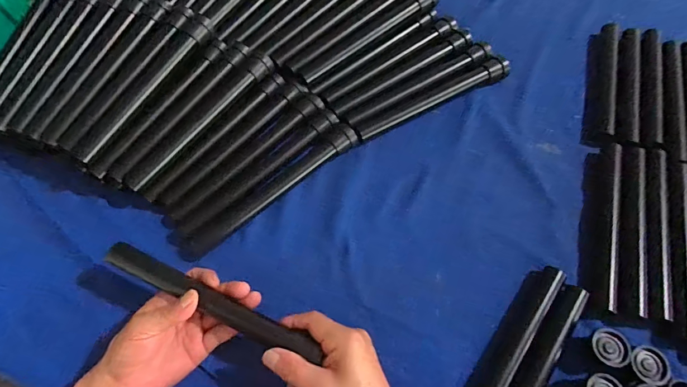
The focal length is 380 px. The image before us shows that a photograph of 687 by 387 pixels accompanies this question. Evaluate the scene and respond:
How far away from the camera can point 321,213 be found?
0.479 m

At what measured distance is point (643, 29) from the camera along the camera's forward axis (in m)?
0.565

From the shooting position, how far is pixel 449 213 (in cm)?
47.7

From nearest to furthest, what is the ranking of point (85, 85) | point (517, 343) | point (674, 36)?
point (517, 343), point (85, 85), point (674, 36)

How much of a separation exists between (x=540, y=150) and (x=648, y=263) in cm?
17.7

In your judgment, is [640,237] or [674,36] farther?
[674,36]

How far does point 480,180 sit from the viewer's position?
1.636ft

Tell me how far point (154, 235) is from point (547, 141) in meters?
0.528

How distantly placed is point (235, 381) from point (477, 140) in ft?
1.380

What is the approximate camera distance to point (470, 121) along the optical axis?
532mm

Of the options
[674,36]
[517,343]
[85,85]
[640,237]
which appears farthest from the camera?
[674,36]

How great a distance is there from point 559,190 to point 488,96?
16.3 cm

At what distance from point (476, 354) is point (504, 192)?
0.202 meters

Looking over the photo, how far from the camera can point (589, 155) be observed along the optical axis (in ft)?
1.627

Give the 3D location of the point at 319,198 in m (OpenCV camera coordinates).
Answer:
(-0.030, 0.007, 0.486)

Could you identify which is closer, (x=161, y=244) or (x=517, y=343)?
(x=517, y=343)

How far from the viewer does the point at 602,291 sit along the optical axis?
1.354ft

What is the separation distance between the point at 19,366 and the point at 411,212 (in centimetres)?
47.0

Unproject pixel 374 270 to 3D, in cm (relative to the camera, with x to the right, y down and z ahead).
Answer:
(3.7, 9.2, 45.2)

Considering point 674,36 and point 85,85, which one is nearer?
point 85,85

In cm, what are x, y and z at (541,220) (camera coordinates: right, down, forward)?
(24.5, 3.3, 47.1)

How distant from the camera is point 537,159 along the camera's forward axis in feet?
1.664

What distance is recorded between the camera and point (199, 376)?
39.8 centimetres
